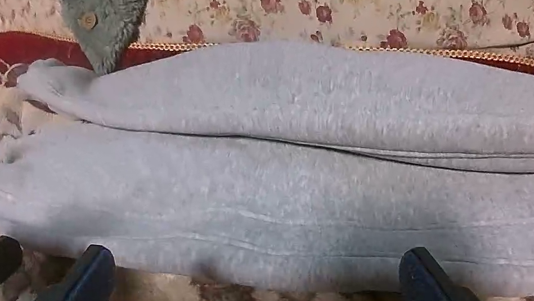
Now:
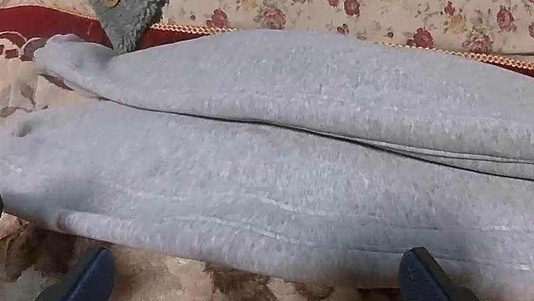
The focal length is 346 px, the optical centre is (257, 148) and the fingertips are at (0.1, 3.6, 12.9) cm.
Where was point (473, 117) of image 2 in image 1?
[447, 115]
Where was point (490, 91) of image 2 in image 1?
[465, 87]
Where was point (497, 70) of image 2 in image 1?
[472, 65]
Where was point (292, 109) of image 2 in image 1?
[266, 121]
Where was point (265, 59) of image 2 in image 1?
[239, 73]
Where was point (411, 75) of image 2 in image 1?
[384, 78]
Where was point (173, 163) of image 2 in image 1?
[155, 182]
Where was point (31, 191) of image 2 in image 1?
[22, 217]
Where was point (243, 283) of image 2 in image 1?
[228, 294]
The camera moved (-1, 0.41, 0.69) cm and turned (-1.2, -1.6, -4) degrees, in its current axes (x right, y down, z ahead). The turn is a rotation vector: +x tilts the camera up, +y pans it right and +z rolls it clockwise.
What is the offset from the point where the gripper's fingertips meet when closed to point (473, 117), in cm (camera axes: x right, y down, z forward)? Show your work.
Same point in image 1: (447, 115)
Lens distortion: too large to triangulate
Depth by eye ≈ 19.9 cm
Right of the camera ≈ 14.5 cm
Down from the camera ≈ -2.1 cm
Offset = (right, down, depth) - fingertips = (14.5, -2.1, 19.9) - (0.1, 3.6, 12.9) = (14.4, -5.7, 7.0) cm
Between the fingers? no
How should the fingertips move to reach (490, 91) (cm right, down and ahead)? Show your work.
Same point in image 1: (465, 87)
Lens distortion: too large to triangulate
Depth by eye ≈ 22.9 cm
Right of the camera ≈ 18.7 cm
Down from the camera ≈ -4.6 cm
Offset = (right, down, depth) - fingertips = (18.7, -4.6, 22.9) - (0.1, 3.6, 12.9) = (18.6, -8.2, 10.0) cm
Between the fingers? no
